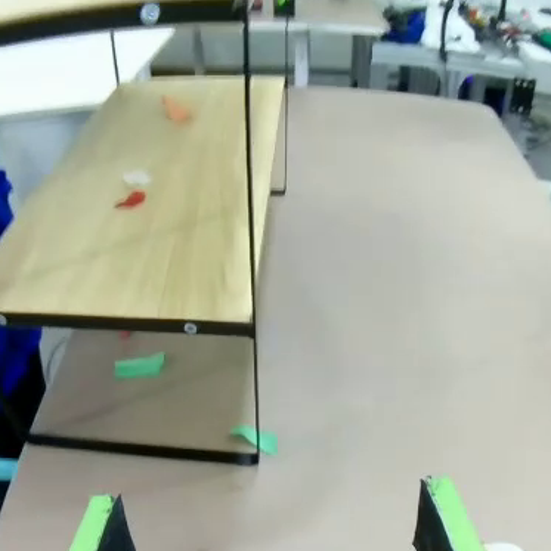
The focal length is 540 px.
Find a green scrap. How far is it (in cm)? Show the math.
Position in the image: (149, 367)
Edges: (116, 372), (164, 362)
Apparent span = sqrt((164 - 116)**2 + (372 - 362)**2) = 49 px
Actual span ~ 4.6 cm
Depth = focal length * actual span / apparent span = 540 * 4.6 / 49 = 50.7 cm
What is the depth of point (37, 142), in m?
1.10
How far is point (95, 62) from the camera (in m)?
1.15
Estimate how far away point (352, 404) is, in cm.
45.8
